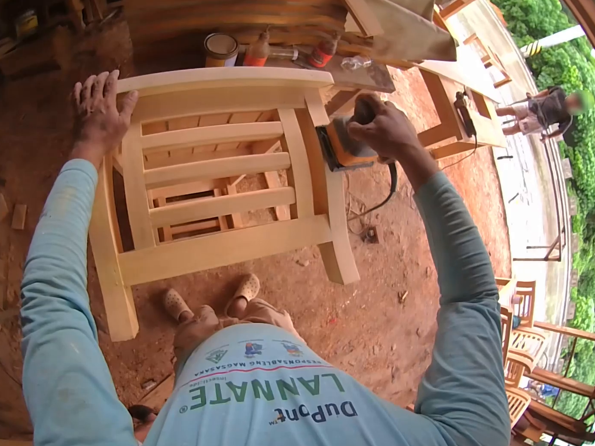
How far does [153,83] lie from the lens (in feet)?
1.204

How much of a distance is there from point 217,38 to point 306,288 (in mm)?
1393

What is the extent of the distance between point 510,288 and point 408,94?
2260 mm

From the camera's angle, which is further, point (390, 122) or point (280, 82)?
point (280, 82)

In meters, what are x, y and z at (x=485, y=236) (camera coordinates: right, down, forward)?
(2.059, 0.110, 2.342)

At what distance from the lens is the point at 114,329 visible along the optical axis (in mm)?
330

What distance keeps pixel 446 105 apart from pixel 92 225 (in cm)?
164.3

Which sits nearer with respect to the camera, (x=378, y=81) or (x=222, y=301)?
(x=378, y=81)

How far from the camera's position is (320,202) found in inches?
21.54

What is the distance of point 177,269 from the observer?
0.418 meters

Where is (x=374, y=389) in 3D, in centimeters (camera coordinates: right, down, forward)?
(65.6, 129.9, 174.0)

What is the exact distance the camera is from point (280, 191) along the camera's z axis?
485 mm

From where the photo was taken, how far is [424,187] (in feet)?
1.148

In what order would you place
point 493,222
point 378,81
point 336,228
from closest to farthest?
point 336,228, point 378,81, point 493,222

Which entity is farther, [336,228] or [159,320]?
[159,320]

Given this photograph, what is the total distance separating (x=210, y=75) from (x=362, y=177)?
4.896 feet

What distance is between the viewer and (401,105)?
6.508 feet

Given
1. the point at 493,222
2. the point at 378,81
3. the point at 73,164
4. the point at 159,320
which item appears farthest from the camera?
the point at 493,222

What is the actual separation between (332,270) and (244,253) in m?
0.189

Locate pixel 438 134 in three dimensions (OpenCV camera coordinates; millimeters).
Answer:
(847, -529, 1351)

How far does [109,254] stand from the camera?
1.149 ft

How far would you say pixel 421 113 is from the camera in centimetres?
223.2

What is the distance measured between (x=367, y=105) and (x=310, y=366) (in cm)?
41.3
